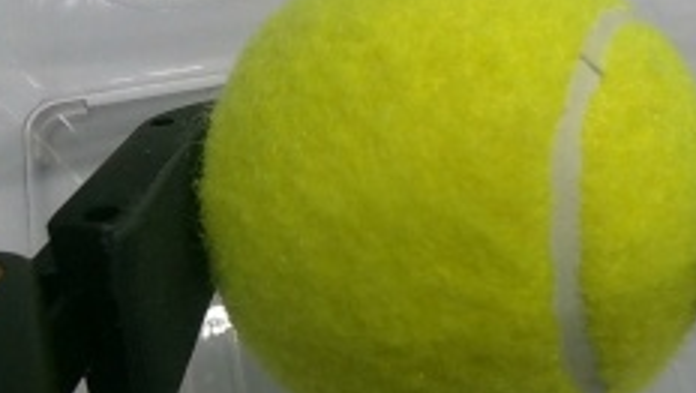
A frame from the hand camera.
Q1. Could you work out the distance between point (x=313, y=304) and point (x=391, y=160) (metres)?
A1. ~0.019 m

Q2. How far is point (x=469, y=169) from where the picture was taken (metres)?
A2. ~0.067 m

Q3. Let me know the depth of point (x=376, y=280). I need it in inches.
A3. ~2.8 in

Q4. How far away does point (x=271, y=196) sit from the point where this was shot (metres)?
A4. ~0.077 m

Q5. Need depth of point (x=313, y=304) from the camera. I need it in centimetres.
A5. ~7.6 cm

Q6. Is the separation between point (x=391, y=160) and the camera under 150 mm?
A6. yes

